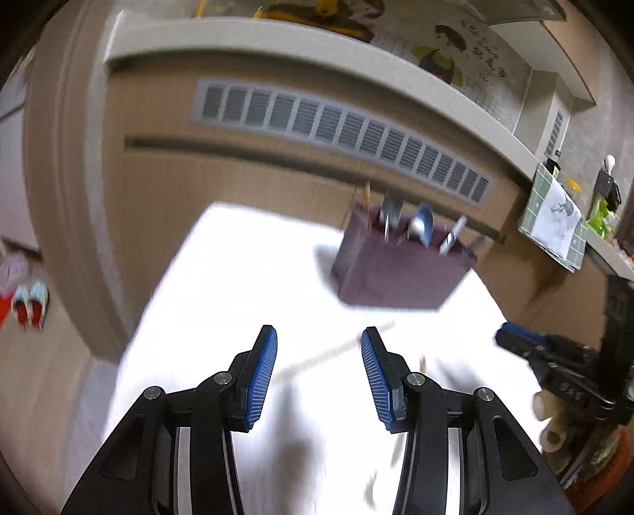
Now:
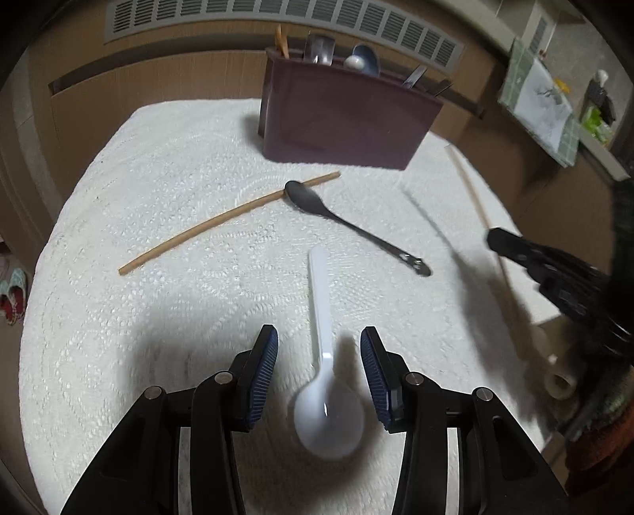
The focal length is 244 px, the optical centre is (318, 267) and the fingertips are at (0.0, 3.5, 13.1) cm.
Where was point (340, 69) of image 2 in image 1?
[407, 240]
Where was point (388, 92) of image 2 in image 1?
[438, 258]
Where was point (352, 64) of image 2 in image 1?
[414, 228]
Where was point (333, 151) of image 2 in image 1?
[391, 299]
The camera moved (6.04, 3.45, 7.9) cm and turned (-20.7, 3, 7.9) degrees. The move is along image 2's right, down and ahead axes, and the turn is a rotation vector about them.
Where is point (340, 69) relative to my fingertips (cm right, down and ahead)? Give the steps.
Match in image 1: (407, 240)
Lens distortion: too large to triangulate
Estimated depth ≈ 14.8 cm
Right of the camera ≈ 1.8 cm
Down from the camera ≈ -16.0 cm
Offset = (right, down, depth) − fingertips = (1.8, -16.0, 14.8) − (0.0, 3.5, 13.1) = (1.8, -19.5, 1.7) cm
Between the fingers? no
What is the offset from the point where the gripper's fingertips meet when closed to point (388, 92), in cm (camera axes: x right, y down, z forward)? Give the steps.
Match in image 1: (438, 258)
Lens distortion: too large to triangulate
Estimated depth ≈ 17.5 cm
Right of the camera ≈ 6.5 cm
Down from the camera ≈ -16.1 cm
Offset = (right, down, depth) − fingertips = (6.5, -16.1, 17.5) − (0.0, 3.5, 13.1) = (6.5, -19.6, 4.4) cm
Between the fingers? no
